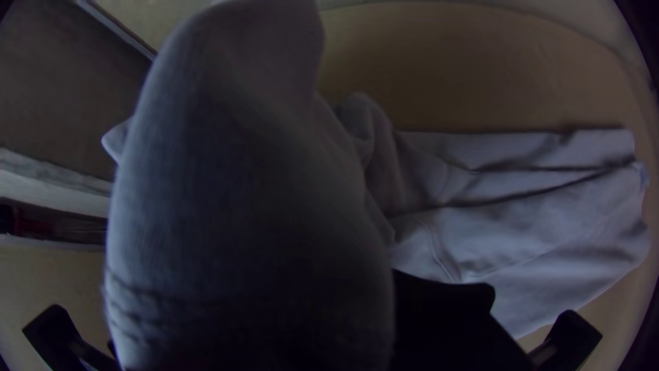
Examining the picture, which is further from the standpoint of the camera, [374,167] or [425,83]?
[425,83]

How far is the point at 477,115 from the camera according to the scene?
0.172m

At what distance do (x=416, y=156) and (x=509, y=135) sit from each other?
0.114m

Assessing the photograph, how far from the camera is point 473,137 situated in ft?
0.549

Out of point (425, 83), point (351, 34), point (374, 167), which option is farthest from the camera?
point (351, 34)

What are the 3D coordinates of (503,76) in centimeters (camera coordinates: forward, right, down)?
(16.8, 19.9, -11.8)

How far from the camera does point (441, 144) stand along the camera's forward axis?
151mm

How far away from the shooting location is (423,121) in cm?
18.6

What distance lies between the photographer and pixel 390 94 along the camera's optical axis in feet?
0.652

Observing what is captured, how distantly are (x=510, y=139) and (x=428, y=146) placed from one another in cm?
10.1

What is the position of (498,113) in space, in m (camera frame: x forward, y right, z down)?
(0.166, 0.174, -0.071)

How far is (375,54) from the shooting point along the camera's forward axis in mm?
211

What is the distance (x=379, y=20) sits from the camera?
0.220m

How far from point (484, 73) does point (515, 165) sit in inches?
3.96

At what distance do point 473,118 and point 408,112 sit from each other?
63 mm

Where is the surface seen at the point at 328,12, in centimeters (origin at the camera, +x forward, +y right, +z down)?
(24.2, 1.8, -22.6)

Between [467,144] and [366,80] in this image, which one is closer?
[467,144]

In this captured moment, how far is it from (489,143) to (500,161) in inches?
0.72

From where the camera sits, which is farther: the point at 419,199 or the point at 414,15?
the point at 414,15

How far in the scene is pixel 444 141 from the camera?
0.152 metres

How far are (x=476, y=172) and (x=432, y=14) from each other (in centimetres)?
20.3

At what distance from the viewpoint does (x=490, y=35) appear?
0.178 meters

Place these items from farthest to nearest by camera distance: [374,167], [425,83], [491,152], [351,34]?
[351,34] > [425,83] > [491,152] > [374,167]
